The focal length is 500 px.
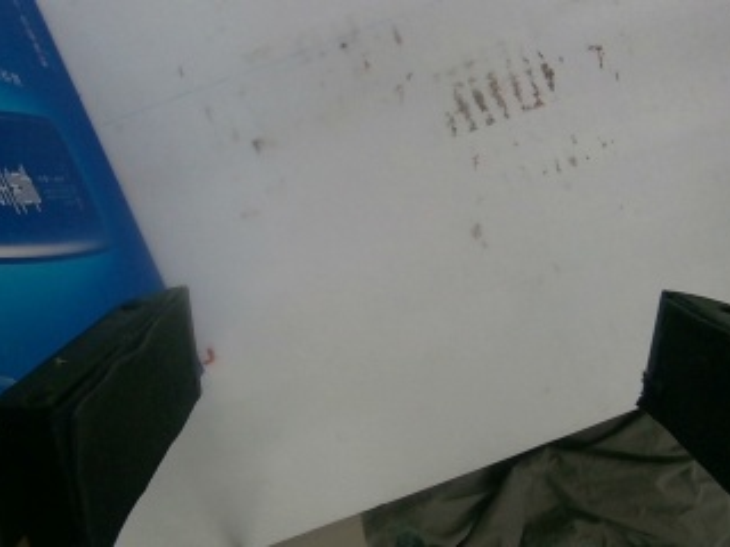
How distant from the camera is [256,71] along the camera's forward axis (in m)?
0.284

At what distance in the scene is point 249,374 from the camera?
320 mm

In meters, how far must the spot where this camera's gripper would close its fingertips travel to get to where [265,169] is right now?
0.208

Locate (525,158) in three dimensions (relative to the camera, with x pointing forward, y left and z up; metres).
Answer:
(0.309, -0.101, 0.072)

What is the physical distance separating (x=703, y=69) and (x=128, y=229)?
36.3 centimetres

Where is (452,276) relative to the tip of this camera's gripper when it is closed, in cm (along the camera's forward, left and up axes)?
(20.7, -4.6, 0.4)

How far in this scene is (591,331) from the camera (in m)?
0.337

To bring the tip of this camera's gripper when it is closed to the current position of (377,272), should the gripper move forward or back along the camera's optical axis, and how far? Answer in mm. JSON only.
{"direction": "forward", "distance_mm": 202}

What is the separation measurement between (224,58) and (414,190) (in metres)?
0.134

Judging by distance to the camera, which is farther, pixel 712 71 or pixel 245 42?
pixel 712 71

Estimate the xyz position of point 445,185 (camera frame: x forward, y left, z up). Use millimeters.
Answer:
(308, -51, 55)

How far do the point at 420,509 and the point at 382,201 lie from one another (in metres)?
0.319

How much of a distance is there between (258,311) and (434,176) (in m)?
0.138

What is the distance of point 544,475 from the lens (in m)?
0.502

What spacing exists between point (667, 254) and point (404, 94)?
207 mm

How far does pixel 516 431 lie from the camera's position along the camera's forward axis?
346mm

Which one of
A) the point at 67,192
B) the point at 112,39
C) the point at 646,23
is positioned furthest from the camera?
the point at 646,23

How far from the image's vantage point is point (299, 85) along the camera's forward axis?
28.8 centimetres

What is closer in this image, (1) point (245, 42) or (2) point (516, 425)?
(1) point (245, 42)

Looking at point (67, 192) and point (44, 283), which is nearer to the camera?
point (44, 283)

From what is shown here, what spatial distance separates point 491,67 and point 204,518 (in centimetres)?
34.8

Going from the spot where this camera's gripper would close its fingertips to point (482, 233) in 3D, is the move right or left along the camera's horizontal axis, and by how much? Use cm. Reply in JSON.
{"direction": "right", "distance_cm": 6.4}

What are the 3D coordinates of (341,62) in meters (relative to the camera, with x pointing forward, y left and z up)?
(0.287, 0.014, 0.123)

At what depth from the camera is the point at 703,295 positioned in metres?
0.340

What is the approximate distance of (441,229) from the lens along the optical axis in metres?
0.312

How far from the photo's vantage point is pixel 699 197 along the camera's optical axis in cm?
32.4

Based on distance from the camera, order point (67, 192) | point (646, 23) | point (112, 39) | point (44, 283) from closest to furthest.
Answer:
point (44, 283) < point (67, 192) < point (112, 39) < point (646, 23)
